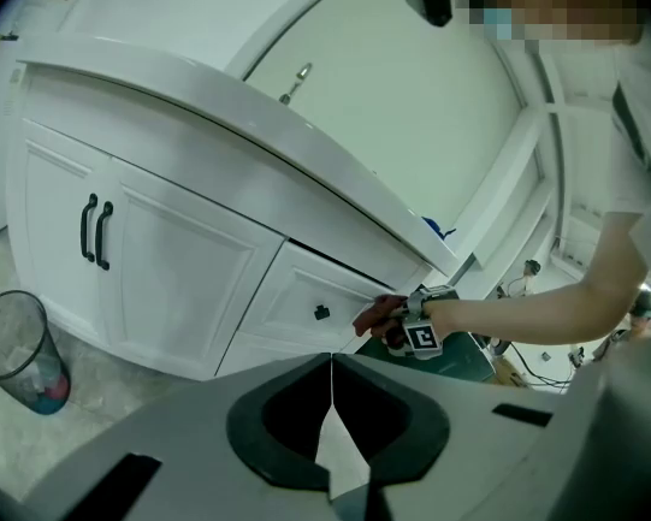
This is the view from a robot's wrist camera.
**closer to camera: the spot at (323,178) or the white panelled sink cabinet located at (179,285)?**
The spot at (323,178)

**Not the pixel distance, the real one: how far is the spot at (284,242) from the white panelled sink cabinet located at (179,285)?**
Approximately 19.5 cm

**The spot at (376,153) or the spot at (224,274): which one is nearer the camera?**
The spot at (224,274)

